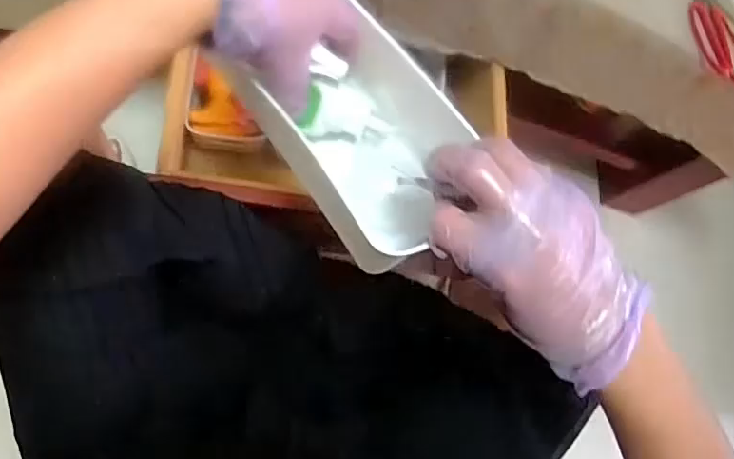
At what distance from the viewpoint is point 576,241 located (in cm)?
29.0

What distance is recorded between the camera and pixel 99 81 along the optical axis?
0.769 ft

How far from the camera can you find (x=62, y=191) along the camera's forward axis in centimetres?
37.5

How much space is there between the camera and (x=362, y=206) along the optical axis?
392 mm

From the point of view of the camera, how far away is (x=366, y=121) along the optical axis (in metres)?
0.396
